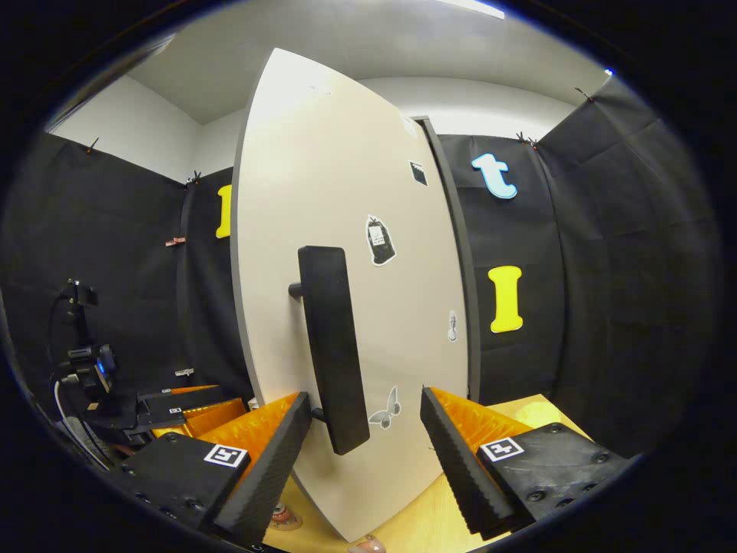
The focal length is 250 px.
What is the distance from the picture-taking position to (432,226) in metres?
0.332

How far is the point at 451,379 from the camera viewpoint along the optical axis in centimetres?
32.2

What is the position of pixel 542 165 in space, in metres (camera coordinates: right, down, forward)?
(0.890, -0.642, 0.899)

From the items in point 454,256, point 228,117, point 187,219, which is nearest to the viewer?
point 454,256

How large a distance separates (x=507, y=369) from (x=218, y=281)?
1345 millimetres

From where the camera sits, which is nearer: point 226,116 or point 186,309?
point 186,309

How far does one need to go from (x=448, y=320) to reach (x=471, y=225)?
74.8 centimetres

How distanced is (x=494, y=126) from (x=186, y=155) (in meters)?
2.020

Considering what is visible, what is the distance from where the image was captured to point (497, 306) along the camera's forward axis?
90.6cm

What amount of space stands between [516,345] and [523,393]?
292mm

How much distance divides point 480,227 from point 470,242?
0.086 m

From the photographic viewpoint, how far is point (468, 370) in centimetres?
38.0

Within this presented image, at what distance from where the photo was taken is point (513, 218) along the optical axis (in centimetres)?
91.2

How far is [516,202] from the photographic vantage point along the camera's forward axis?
2.995ft

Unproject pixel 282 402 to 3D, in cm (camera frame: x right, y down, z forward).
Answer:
(-5.0, 8.5, 12.2)

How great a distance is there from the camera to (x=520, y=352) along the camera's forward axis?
0.877 metres

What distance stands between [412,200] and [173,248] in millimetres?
1189

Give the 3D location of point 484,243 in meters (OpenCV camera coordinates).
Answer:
(0.475, -0.153, 0.925)

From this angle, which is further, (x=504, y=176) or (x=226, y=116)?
(x=226, y=116)

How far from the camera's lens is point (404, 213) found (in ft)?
0.908

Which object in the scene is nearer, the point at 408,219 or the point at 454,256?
the point at 408,219

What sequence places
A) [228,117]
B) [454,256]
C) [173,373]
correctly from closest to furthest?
[454,256], [173,373], [228,117]

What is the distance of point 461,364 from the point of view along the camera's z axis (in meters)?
0.355
